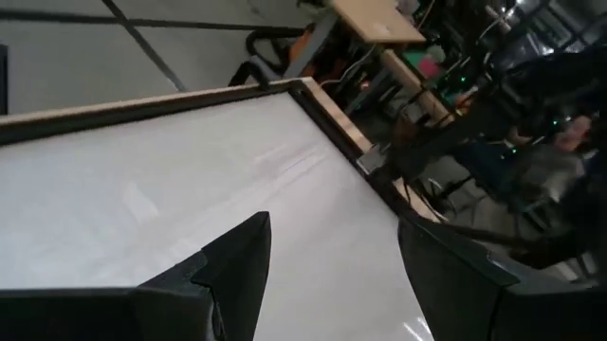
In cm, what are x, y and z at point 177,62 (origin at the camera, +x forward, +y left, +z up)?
(204.4, 86.1, 74.2)

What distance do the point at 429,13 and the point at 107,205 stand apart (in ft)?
14.186

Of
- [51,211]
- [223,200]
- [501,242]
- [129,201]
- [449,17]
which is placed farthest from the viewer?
[449,17]

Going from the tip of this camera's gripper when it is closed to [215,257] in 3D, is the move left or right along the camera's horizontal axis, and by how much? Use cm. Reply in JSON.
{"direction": "left", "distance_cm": 3.1}

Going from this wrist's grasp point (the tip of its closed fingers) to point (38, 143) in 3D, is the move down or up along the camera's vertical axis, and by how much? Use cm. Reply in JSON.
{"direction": "up", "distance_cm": 6.0}

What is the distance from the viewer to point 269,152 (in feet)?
2.291

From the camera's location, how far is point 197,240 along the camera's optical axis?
0.466 m

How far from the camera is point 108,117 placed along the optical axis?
0.482m

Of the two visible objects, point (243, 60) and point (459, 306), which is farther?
point (243, 60)

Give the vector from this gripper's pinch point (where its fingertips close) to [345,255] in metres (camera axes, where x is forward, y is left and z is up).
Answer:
(0.532, -0.072, -0.152)

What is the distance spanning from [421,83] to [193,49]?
1.692m

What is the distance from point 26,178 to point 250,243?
17.54 inches

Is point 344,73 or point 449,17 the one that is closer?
point 344,73

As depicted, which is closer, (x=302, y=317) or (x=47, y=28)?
(x=302, y=317)

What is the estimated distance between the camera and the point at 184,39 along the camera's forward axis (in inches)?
88.62

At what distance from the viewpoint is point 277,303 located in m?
0.480

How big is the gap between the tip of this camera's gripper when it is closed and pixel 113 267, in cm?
37.6

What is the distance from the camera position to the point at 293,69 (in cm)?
259.0

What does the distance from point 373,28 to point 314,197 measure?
6.505 feet

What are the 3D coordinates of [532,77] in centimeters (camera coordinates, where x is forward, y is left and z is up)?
(48.8, -36.3, 15.5)

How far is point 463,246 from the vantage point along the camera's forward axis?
0.252 feet

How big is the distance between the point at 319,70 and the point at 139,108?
2574 millimetres

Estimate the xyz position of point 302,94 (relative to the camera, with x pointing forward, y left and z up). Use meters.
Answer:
(0.963, 0.014, 0.249)

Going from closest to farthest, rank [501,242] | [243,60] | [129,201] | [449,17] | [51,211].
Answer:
[51,211] → [129,201] → [501,242] → [243,60] → [449,17]

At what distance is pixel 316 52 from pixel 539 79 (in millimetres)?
2152

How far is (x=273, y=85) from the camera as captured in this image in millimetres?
867

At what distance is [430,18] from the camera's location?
12.401 feet
